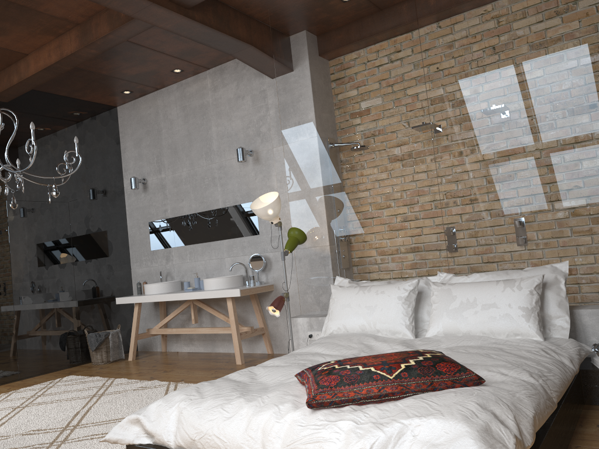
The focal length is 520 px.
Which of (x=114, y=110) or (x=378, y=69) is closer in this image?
(x=378, y=69)

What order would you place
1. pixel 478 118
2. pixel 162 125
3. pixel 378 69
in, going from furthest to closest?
pixel 162 125
pixel 378 69
pixel 478 118

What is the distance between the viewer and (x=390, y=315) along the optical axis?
3527mm

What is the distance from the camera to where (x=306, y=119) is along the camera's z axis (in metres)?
4.66

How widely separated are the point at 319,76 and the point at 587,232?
2481 mm

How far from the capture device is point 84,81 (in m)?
6.16

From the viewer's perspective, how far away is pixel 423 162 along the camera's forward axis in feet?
13.2

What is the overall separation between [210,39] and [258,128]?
1.27m

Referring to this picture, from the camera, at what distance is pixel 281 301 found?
4244 mm

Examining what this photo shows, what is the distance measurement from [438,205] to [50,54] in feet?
13.0

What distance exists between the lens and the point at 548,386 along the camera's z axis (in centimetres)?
232

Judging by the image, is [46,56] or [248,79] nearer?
[46,56]

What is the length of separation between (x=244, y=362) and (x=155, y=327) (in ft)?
5.37

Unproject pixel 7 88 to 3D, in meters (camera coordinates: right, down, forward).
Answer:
(-3.12, -1.46, 5.55)

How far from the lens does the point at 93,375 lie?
5522 millimetres

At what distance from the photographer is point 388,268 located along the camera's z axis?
4217 millimetres

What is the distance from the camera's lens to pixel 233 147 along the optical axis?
236 inches

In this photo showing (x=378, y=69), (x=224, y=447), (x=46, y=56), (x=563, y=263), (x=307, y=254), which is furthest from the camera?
(x=46, y=56)

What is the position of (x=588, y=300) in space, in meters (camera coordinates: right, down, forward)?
(1.90, 0.50, 3.41)

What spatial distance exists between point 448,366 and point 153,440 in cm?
141

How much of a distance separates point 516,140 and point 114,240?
205 inches

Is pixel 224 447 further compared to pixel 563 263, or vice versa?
pixel 563 263

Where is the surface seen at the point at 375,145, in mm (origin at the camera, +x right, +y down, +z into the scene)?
(624, -653, 4273)
